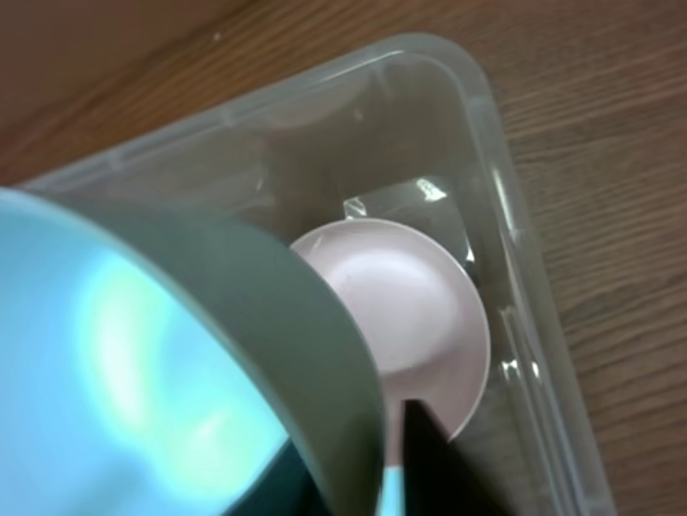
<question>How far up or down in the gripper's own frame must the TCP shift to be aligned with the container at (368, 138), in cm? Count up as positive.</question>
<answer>3.2</answer>
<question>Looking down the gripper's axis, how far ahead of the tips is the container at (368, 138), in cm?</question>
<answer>14.1</answer>
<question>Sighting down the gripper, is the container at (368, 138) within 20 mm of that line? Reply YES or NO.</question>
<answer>NO</answer>
